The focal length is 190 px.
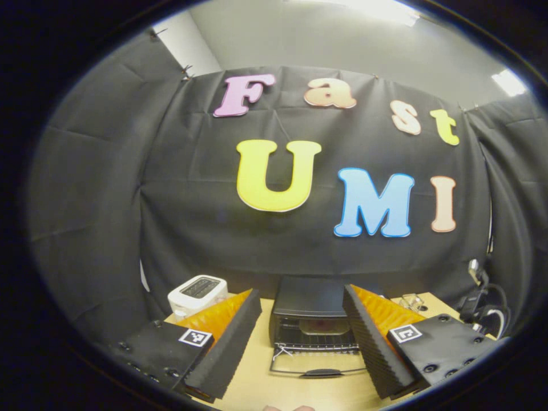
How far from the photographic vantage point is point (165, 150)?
0.802m

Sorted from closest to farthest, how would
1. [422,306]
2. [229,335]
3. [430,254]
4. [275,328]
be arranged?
1. [229,335]
2. [275,328]
3. [422,306]
4. [430,254]

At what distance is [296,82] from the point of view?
2.638 feet

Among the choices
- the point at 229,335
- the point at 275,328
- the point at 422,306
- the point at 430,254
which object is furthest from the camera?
the point at 430,254

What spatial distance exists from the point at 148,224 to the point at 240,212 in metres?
0.507

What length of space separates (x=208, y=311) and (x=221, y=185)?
731mm

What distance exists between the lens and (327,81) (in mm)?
776

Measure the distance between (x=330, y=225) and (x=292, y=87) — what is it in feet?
2.793

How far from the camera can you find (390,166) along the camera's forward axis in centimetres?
70.8

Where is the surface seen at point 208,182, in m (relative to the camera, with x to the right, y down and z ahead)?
(-0.302, -0.119, 0.790)

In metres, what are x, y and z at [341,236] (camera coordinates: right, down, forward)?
(0.280, 0.145, 0.712)

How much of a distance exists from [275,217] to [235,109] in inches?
26.57

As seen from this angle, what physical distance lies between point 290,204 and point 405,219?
53.1 cm

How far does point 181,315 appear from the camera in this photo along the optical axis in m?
0.401

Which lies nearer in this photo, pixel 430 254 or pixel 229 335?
pixel 229 335

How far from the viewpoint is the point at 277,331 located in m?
0.396

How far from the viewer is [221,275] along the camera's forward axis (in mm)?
775

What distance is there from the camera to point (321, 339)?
0.406 m

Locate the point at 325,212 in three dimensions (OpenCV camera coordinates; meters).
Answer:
(0.213, 0.033, 0.730)

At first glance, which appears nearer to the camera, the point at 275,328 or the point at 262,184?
the point at 275,328

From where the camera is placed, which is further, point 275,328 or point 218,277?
point 218,277

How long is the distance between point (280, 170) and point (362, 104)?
1.992ft

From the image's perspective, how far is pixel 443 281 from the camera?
1.957 feet
